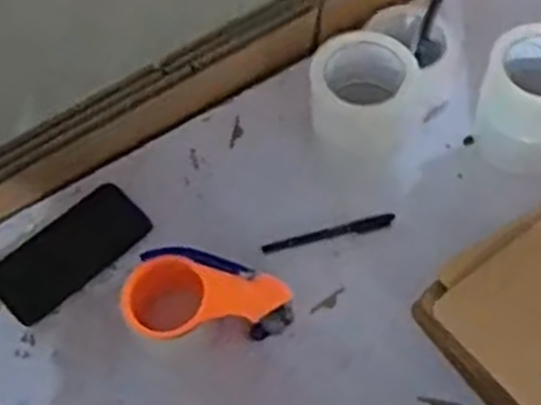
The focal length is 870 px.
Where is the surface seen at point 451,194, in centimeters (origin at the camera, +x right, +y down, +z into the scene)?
(19.8, -0.8, 93.8)

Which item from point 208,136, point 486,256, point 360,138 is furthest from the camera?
point 208,136

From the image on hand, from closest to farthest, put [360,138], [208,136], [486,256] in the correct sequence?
[486,256] < [360,138] < [208,136]

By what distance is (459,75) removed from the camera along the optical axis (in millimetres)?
1016

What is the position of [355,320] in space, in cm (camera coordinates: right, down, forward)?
(8.6, 12.0, 87.7)

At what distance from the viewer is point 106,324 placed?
34.57 inches

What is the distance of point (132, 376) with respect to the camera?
33.17 inches

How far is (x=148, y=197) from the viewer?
37.97 inches

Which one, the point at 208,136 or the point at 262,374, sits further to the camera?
the point at 208,136

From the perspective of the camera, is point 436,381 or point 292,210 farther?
point 292,210

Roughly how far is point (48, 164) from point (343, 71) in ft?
1.090

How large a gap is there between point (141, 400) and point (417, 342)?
0.272 metres

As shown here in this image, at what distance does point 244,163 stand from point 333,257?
0.494 feet

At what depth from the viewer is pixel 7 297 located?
91.2 centimetres

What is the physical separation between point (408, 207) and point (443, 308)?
185 millimetres

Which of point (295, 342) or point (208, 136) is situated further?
point (208, 136)

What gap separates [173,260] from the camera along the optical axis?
83.7 centimetres

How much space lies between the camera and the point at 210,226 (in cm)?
93.5

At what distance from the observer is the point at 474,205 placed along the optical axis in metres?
0.925

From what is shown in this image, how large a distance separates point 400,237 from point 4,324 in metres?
0.412

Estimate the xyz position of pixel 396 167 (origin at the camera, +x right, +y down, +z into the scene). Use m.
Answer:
(0.141, -0.039, 0.964)

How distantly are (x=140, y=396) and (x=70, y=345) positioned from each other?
9.5 centimetres

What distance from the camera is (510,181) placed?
928 mm
